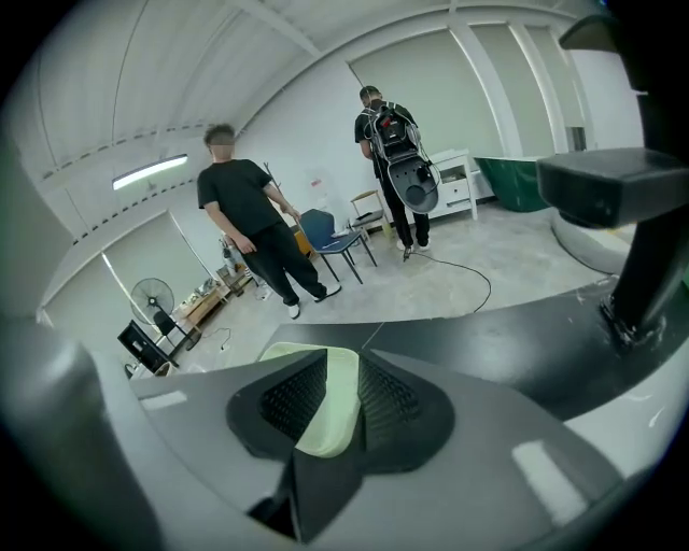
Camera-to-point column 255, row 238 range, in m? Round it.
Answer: 1.2
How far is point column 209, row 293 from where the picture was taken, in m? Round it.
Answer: 2.9
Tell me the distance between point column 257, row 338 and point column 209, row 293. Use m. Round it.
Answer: 2.3
